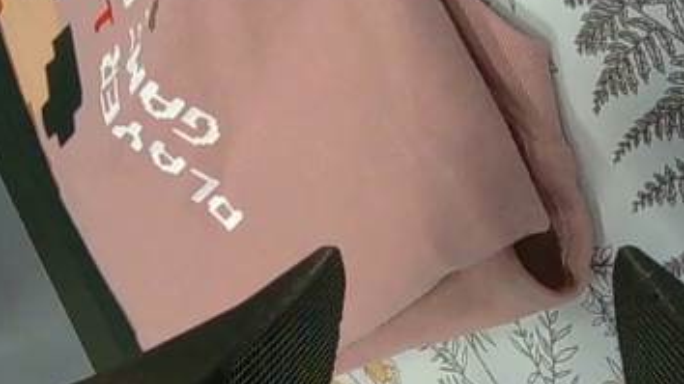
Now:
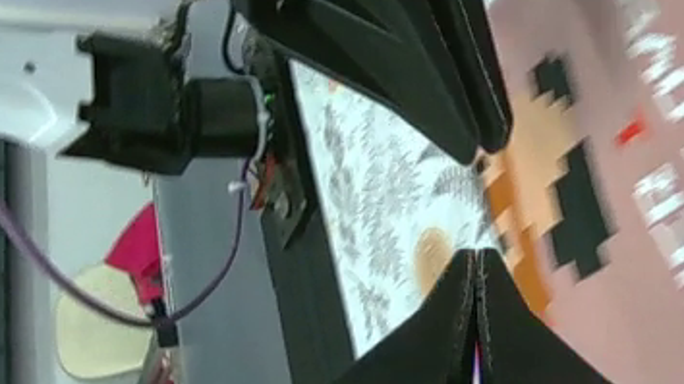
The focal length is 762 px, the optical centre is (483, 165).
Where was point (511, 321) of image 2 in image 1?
on the gripper
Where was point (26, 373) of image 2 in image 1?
out of view
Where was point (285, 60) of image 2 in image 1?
out of view
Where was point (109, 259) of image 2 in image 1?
out of view
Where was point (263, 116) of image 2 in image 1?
out of view
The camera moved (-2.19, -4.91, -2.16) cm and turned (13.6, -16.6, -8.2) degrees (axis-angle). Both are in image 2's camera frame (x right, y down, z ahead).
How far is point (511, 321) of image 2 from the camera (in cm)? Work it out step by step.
Same point in image 1: it moves with the camera, so can't triangulate
Estimated depth ≈ 10.4 cm
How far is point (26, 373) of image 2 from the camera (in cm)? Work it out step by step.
Same point in image 1: out of view, so can't triangulate
Estimated depth ≈ 210.0 cm
